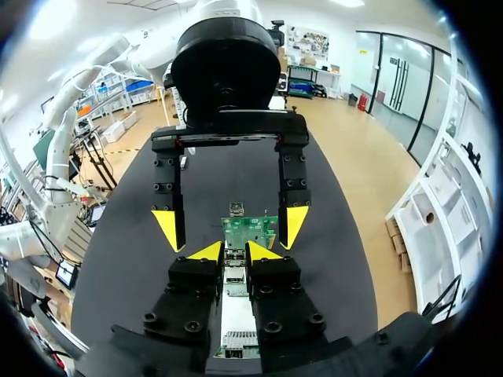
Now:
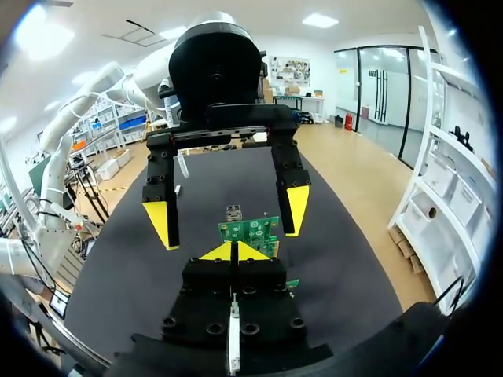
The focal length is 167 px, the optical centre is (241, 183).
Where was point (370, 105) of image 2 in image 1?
[387, 91]
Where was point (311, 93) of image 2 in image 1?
[328, 67]
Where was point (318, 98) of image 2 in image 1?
[334, 73]
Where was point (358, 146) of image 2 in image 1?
[369, 129]
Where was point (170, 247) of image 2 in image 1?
[178, 249]
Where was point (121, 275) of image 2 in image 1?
[128, 249]
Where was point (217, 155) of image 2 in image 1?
hidden
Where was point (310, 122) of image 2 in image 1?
[323, 96]
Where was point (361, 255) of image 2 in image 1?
[350, 251]
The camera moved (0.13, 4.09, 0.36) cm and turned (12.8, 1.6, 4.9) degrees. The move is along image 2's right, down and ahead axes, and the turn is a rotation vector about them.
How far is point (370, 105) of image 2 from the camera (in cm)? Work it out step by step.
Match in image 1: (387, 91)
Lens distortion: too large to triangulate
Depth by eye ≈ 276.5 cm
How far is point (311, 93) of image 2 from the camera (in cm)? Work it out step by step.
Match in image 1: (328, 67)
Lens distortion: too large to triangulate
Depth by eye ≈ 380.1 cm
